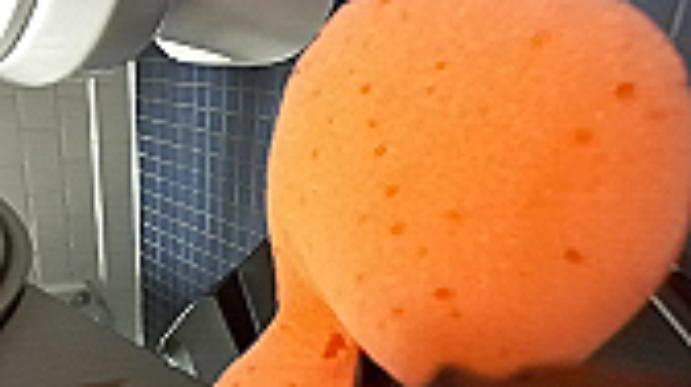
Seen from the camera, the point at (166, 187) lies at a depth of 38.2 inches.
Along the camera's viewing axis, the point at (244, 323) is 19.5 inches out.
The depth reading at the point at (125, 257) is 43.0 inches.
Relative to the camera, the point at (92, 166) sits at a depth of 38.1 inches.
